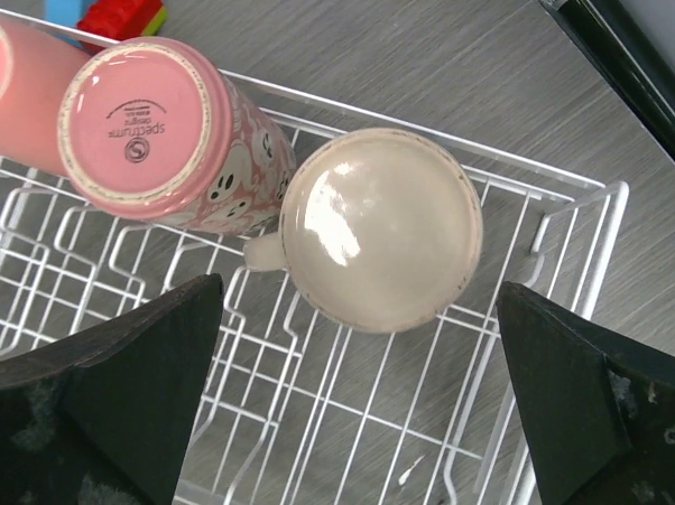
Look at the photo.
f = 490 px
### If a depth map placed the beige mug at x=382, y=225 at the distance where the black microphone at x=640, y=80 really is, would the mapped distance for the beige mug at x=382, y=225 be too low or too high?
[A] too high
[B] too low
[A]

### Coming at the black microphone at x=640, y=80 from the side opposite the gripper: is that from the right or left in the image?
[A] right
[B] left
[A]

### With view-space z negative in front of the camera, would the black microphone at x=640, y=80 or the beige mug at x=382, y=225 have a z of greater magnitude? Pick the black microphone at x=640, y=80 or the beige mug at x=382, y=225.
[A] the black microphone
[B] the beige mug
[A]

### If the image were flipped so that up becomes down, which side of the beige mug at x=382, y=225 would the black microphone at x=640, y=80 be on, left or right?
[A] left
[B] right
[B]

